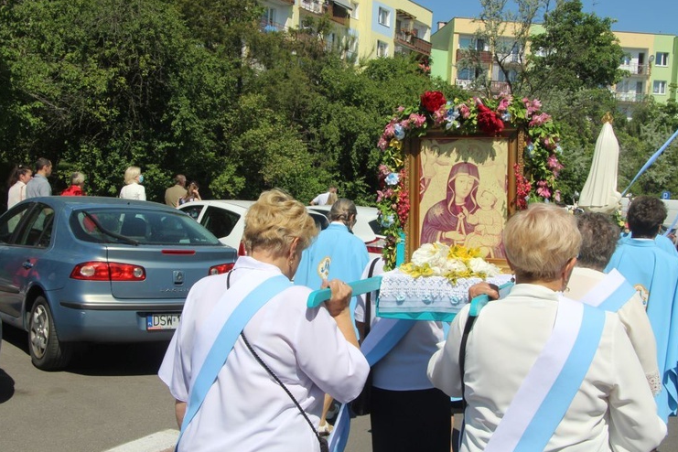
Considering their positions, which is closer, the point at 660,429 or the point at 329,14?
the point at 660,429

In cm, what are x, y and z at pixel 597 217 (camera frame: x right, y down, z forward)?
(141, -5, 412)

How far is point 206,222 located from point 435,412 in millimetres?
8330

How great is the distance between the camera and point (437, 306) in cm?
350

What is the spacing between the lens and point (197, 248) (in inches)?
303

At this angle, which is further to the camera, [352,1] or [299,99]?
[352,1]

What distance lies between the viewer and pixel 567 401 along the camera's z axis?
236cm

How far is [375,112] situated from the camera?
3301 centimetres

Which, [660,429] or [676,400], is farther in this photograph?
[676,400]

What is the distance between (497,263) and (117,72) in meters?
16.3

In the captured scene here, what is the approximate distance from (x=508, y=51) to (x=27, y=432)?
31417 millimetres

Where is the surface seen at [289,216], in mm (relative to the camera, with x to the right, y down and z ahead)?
(-188, -37, 2855)

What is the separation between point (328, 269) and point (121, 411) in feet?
7.15

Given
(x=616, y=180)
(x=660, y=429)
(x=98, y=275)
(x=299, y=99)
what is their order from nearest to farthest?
(x=660, y=429)
(x=98, y=275)
(x=616, y=180)
(x=299, y=99)

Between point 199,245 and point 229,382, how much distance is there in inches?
215

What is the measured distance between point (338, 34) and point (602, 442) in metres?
39.5

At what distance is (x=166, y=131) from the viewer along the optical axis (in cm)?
2032

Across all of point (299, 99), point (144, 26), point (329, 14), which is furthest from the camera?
point (329, 14)

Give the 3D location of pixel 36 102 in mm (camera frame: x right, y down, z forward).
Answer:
(-7312, -2993, 18100)

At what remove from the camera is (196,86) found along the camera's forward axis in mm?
20685

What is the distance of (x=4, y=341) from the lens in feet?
28.3

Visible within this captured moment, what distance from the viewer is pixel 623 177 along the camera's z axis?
4391 cm

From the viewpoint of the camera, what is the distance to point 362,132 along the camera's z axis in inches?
1260
